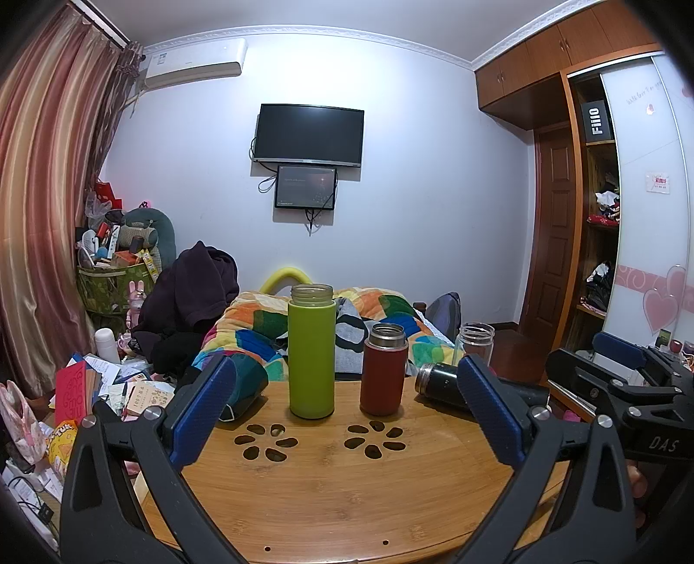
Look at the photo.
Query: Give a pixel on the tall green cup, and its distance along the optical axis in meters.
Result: x=312, y=351, 0.319m
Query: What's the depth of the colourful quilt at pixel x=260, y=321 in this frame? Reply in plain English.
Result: From the viewpoint of this photo, the colourful quilt at pixel x=260, y=321 is 0.868m away.
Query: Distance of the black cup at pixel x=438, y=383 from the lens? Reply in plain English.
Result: The black cup at pixel x=438, y=383 is at a depth of 0.358m.
